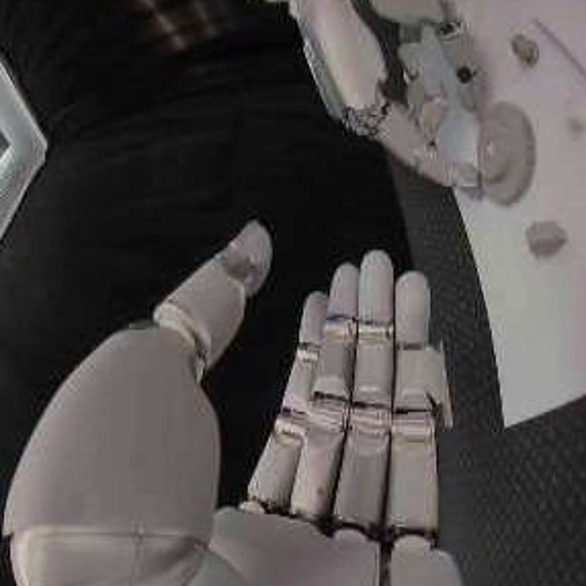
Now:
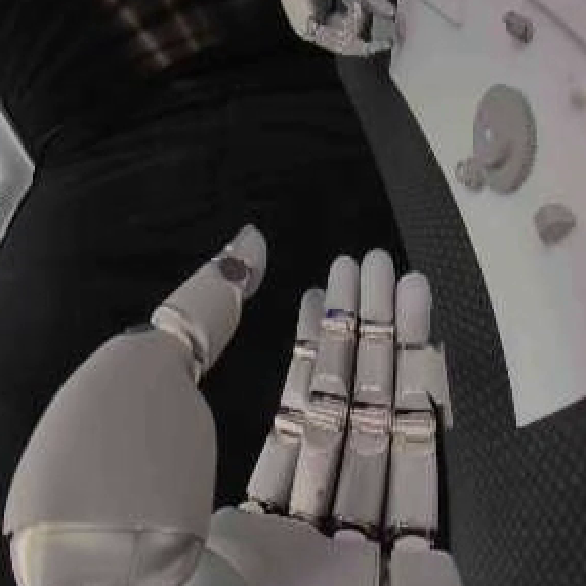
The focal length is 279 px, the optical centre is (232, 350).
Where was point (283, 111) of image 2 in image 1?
[298, 102]
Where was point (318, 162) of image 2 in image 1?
[330, 156]
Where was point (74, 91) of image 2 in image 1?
[89, 71]
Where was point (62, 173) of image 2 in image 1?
[75, 152]
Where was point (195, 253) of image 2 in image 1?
[206, 238]
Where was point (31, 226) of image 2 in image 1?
[43, 203]
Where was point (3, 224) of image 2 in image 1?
[15, 200]
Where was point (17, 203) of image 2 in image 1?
[29, 180]
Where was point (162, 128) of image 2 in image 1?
[177, 112]
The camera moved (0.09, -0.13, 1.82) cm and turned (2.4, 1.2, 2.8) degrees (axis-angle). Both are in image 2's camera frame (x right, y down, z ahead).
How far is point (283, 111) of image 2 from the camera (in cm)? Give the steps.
Same point in image 1: (298, 102)
Lens distortion: too large to triangulate
Depth ≈ 91.6 cm
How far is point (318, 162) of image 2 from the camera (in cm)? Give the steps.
Same point in image 1: (330, 156)
Lens distortion: too large to triangulate
Depth ≈ 78.2 cm
